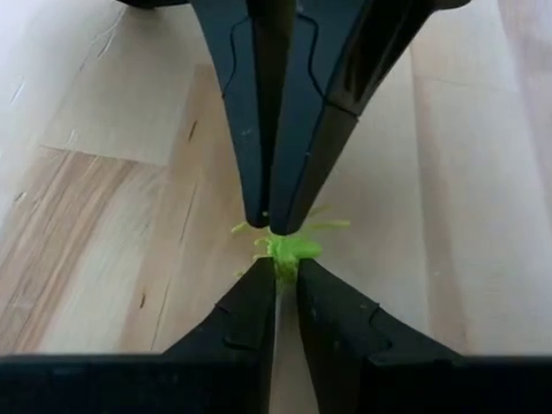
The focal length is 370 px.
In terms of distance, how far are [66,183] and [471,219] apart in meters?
0.133

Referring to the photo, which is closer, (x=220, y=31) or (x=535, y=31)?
(x=220, y=31)

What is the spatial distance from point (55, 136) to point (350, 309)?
0.108 metres

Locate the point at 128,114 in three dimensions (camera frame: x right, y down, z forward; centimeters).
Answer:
(-5.1, -3.2, 12.7)

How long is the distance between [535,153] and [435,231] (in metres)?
0.058

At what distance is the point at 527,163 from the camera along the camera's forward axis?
14.4 centimetres

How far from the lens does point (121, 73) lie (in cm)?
13.4

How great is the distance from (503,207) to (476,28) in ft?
0.299

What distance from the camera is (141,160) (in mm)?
120

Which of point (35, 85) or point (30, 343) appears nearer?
point (30, 343)

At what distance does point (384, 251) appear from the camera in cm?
11.9

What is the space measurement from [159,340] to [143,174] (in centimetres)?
5.2

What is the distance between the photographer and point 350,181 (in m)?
0.129

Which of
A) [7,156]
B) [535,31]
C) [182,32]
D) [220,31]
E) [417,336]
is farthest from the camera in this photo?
[535,31]

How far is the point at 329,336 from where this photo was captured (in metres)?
0.074

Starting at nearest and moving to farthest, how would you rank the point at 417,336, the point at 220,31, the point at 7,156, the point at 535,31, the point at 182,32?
1. the point at 417,336
2. the point at 220,31
3. the point at 7,156
4. the point at 182,32
5. the point at 535,31

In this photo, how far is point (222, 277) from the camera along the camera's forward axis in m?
0.108

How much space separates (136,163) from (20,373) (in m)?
0.095

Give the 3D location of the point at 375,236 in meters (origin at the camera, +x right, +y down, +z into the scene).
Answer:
(0.031, 0.010, 0.121)

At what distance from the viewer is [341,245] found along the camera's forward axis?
0.387 feet

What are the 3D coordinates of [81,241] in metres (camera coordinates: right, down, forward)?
(-0.057, 0.010, 0.106)

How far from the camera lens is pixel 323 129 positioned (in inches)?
3.45
